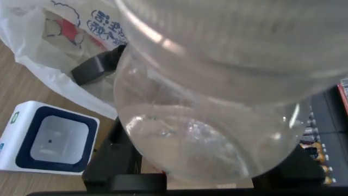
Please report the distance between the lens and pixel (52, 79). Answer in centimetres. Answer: That's 28.5 centimetres.
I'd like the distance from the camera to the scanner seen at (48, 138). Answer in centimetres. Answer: Around 27.5 centimetres.
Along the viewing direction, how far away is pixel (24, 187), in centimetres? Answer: That's 26.5 centimetres.
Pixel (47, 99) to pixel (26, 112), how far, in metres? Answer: Around 0.063 metres.
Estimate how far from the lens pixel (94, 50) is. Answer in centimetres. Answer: About 42.5 centimetres.
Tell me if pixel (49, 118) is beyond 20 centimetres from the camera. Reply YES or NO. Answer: YES
